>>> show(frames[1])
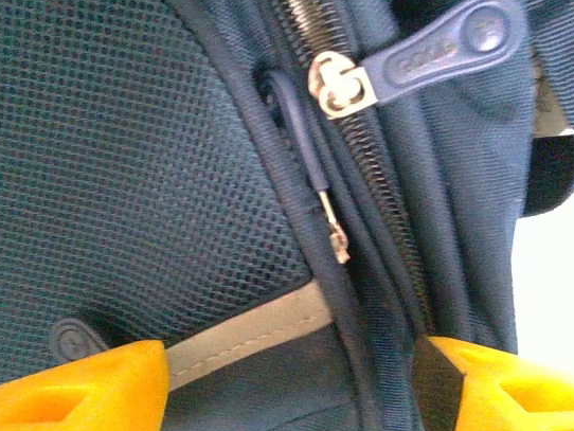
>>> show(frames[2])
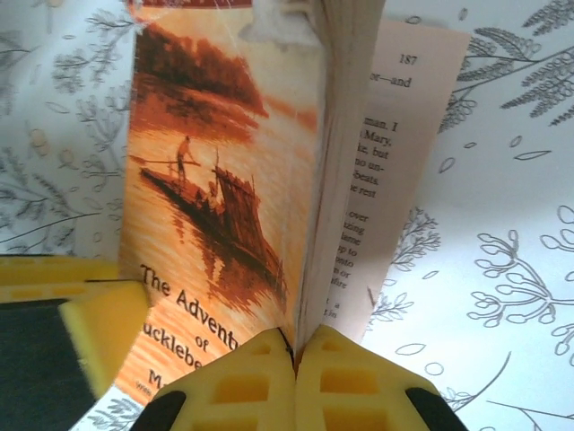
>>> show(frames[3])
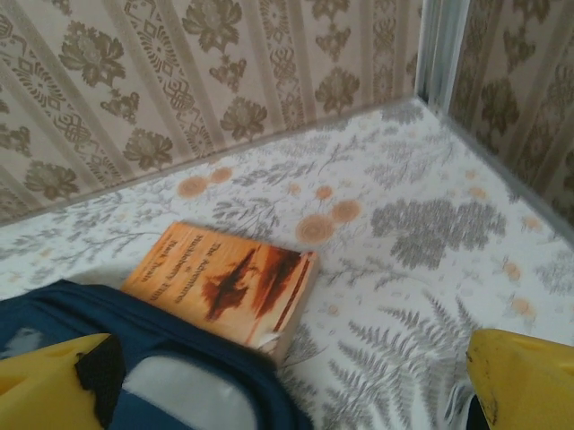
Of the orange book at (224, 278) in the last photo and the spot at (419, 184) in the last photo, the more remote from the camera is the spot at (419, 184) in the last photo.
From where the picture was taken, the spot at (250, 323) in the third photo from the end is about 0.090m away.
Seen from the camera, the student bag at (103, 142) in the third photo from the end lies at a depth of 0.090m.
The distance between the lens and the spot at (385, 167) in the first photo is 0.088m.
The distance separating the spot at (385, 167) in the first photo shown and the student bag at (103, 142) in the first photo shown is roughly 0.062m.
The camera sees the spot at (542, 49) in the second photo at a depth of 0.098m.
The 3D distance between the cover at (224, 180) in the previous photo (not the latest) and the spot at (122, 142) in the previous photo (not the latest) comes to 0.074m.
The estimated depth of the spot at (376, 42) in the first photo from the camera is 0.081m.
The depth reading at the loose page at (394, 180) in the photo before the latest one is 0.120m.
